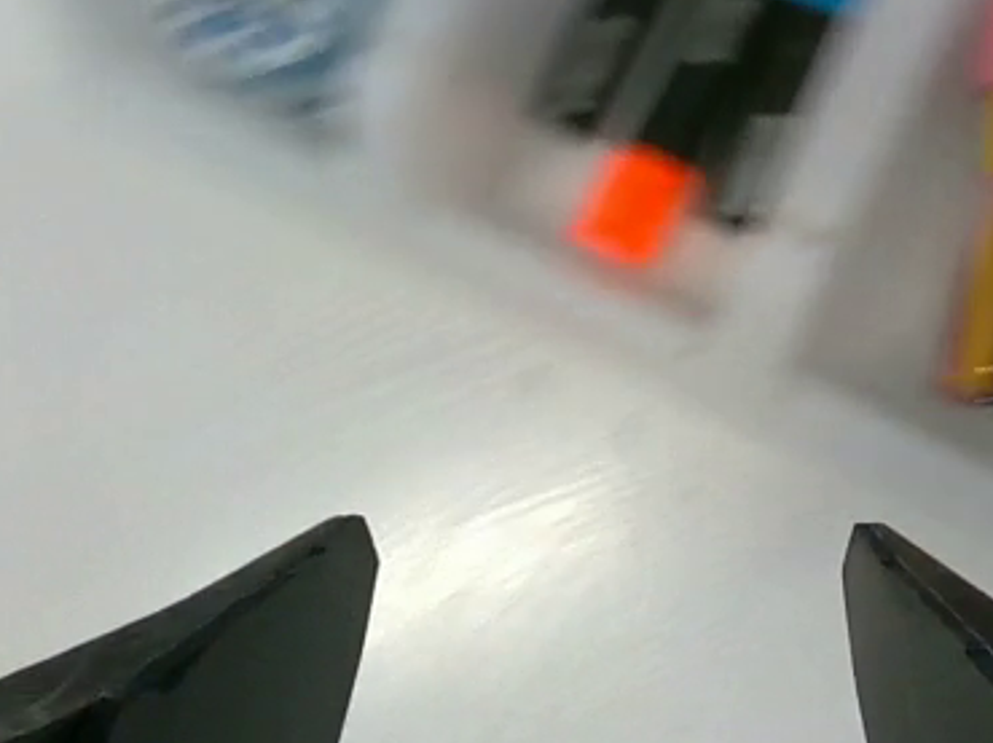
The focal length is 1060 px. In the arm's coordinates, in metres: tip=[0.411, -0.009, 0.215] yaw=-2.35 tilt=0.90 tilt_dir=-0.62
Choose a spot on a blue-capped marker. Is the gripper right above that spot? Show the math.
Blue-capped marker: at (742, 143)
Where the gripper would land: (746, 478)
Offset right in the picture ≈ 0.000 m
Offset up in the picture ≈ 0.107 m
Picture right, in the arm's axes = (cos(yaw), sin(yaw)) = (cos(-2.35), sin(-2.35)) = (-0.703, -0.711)
Picture up, in the arm's axes = (-sin(yaw), cos(yaw)) = (0.711, -0.703)
Move = offset right × picture right + offset up × picture up = 0.000 × (-0.703, -0.711) + 0.107 × (0.711, -0.703) = (0.076, -0.075) m
Goal = tip + move = (0.411, -0.009) + (0.076, -0.075) = (0.487, -0.084) m
Length of the move = √(0.076² + (-0.075)²) = 0.107 m
Lined up (within 0.02 m)? 0.107 ≥ 0.02, so no
